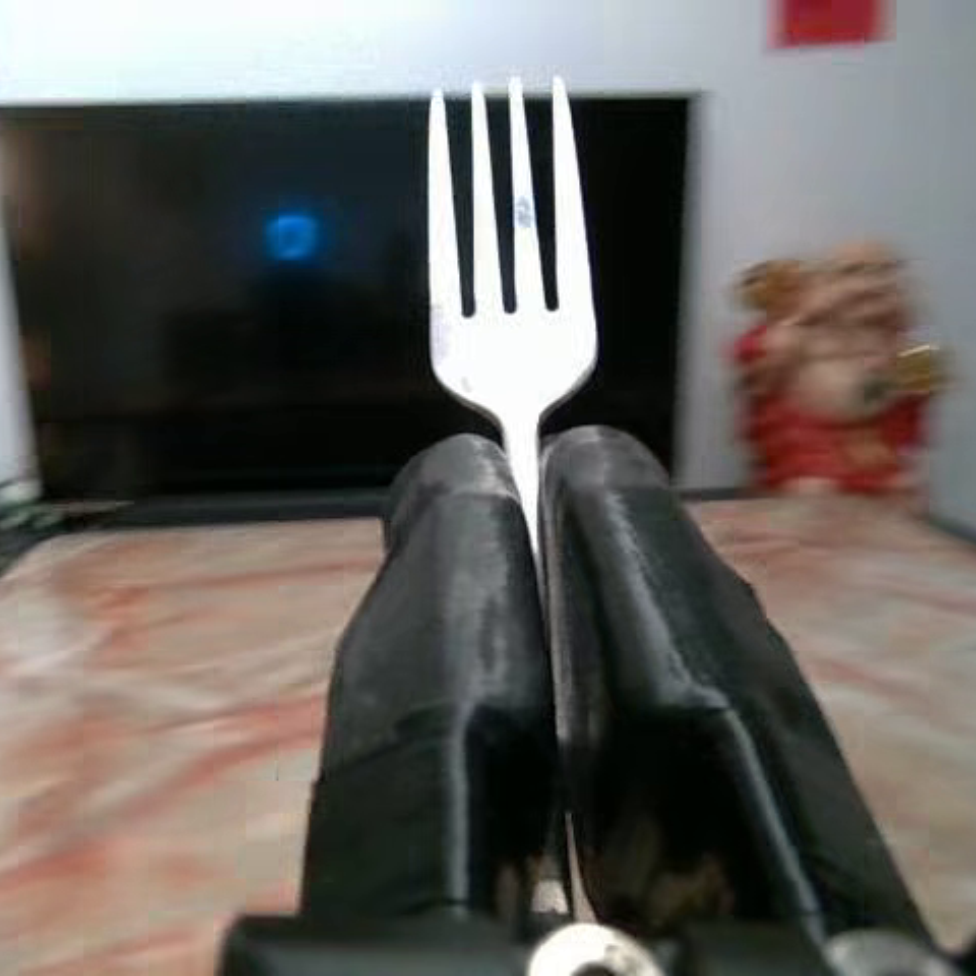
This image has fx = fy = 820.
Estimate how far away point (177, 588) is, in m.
0.81
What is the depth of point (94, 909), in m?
0.39
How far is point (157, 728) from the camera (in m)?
0.54
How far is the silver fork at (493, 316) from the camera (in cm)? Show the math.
Real span ~ 2.3 cm
Edges: (432, 318), (593, 313)
Span in the image = sqrt((593 - 432)**2 + (318 - 313)**2) = 161 px
Distance = focal length * real span / span in the image = 820 * 2.3 / 161 = 11.7 cm
